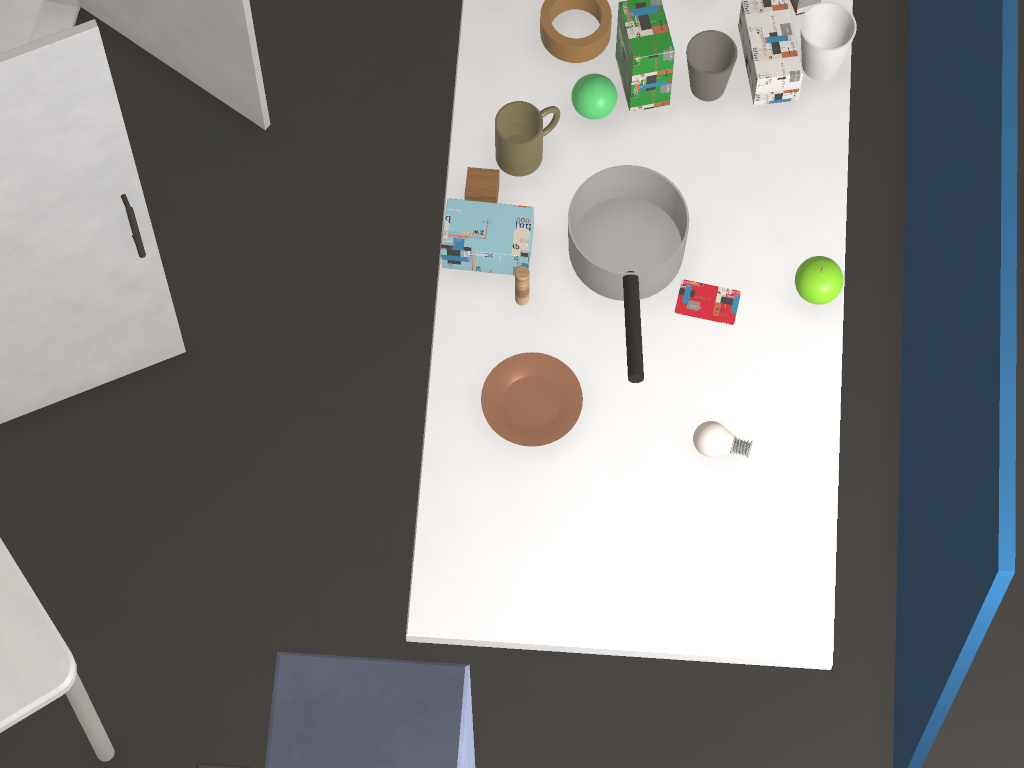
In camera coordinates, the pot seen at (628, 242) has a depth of 4.16 m.
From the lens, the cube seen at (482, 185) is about 4.15 m away.
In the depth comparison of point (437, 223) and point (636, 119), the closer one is point (636, 119).
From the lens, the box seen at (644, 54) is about 4.10 m away.
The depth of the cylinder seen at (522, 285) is 4.06 m.
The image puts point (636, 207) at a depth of 4.18 m.
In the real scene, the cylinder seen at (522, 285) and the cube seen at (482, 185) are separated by 0.18 m, point to point.
